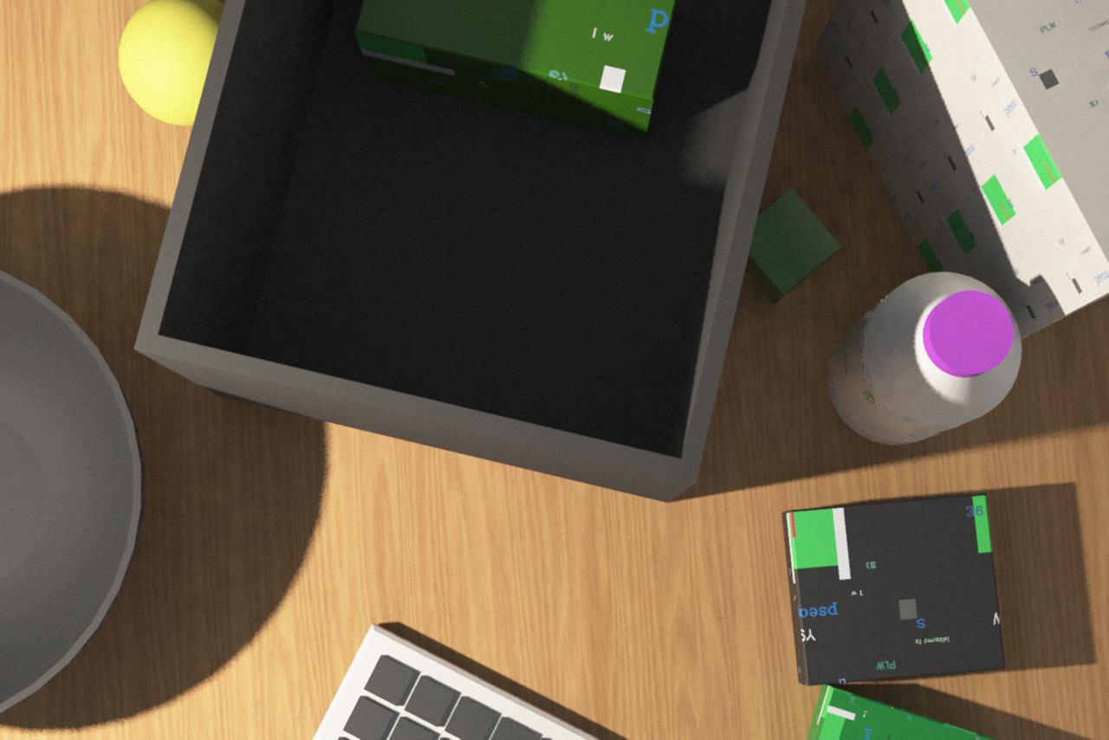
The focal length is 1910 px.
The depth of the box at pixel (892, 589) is 792 mm.
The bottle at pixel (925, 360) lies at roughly 696 mm from the camera.
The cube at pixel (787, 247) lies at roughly 805 mm from the camera.
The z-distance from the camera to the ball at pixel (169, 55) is 790 mm.
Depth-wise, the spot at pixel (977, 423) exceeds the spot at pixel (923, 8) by 152 mm.
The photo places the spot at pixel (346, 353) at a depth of 830 mm.
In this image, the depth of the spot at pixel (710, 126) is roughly 841 mm.
